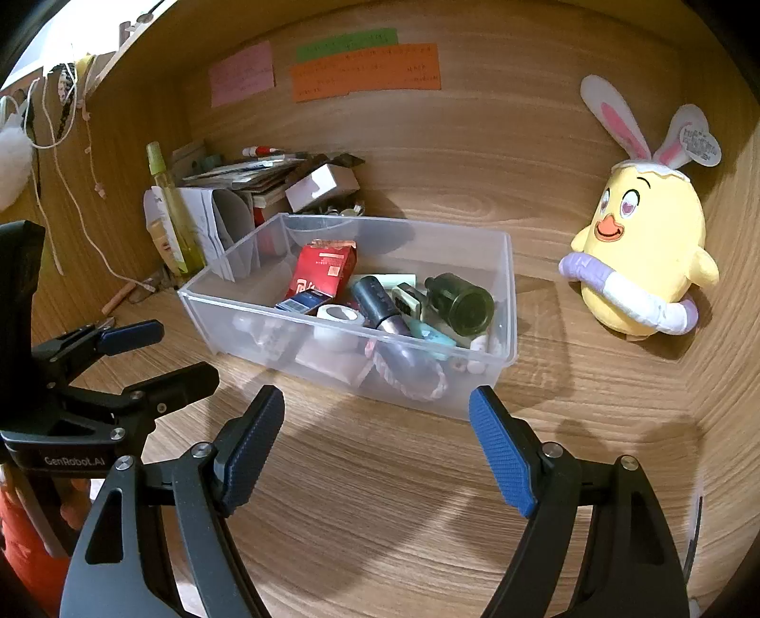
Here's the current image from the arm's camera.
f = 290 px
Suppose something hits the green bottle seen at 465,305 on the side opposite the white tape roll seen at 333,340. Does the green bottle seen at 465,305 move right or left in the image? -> left
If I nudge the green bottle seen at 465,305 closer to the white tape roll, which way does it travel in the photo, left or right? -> left
